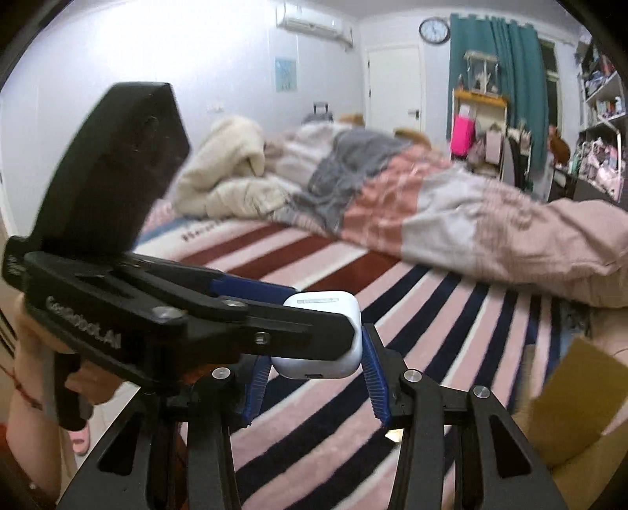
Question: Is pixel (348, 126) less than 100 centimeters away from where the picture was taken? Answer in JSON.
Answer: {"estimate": true}

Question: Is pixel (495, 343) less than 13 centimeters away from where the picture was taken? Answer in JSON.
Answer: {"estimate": false}

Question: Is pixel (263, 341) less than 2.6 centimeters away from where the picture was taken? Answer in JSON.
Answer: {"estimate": false}

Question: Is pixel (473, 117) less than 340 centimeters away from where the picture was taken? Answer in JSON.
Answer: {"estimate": true}

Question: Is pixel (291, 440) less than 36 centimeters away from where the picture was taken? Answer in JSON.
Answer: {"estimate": true}

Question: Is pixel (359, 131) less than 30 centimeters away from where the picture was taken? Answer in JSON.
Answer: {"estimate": false}

